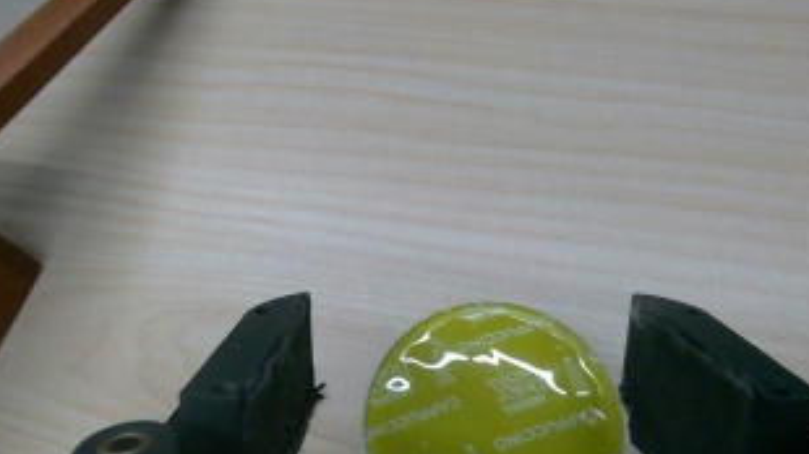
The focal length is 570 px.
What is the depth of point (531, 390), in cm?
10.4
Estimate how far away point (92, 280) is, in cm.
18.5
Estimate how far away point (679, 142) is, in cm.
18.5
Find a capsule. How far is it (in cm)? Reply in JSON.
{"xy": [494, 434], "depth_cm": 10.8}
